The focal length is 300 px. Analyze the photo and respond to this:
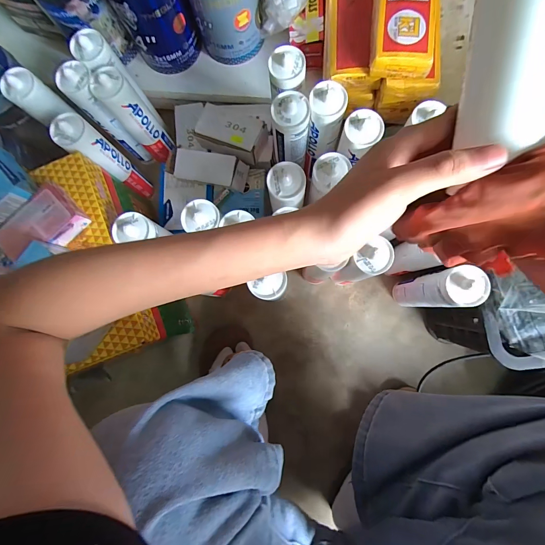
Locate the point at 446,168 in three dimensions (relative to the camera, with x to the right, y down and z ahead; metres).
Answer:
(0.090, -0.054, 0.153)

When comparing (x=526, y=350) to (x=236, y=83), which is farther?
(x=236, y=83)

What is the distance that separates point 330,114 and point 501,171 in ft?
0.903

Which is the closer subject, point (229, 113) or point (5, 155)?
point (5, 155)

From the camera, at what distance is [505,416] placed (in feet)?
0.923

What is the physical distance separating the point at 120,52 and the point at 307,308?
57.0cm

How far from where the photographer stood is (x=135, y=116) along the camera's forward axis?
0.443 meters

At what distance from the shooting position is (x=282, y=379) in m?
0.537

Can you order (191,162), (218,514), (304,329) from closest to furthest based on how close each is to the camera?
1. (218,514)
2. (191,162)
3. (304,329)

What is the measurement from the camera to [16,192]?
348 mm

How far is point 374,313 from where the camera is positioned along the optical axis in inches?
21.71

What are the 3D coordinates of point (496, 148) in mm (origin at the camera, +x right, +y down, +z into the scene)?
(115, -64, 151)

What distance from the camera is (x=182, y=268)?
18.9 cm

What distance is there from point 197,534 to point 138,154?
0.592 m

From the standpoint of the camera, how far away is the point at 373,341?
545mm

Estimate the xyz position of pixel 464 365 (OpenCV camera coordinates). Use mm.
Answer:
(344, 166, 531)

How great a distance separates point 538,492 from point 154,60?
740mm

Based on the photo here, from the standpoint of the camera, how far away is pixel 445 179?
0.155 metres

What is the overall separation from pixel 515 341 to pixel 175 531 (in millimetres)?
410

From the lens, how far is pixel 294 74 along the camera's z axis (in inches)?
15.27

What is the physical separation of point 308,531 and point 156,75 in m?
0.753

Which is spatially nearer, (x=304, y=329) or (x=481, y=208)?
(x=481, y=208)

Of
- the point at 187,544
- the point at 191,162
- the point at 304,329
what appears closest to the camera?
the point at 187,544
